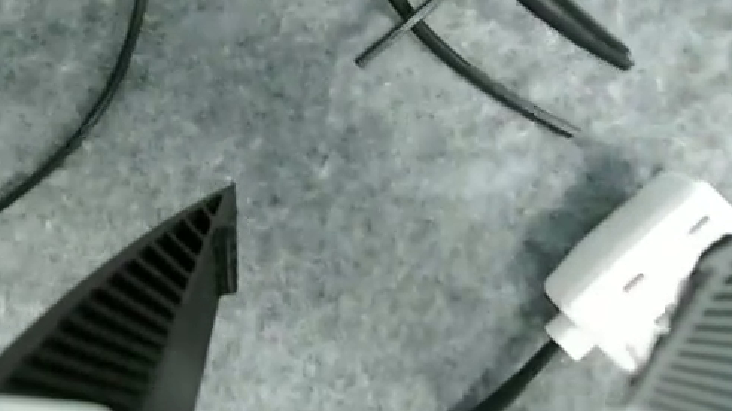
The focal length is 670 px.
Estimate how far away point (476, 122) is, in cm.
19.1
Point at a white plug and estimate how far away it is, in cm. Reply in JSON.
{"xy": [614, 291], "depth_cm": 17.4}
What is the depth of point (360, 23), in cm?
19.3
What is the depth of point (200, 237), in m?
0.118
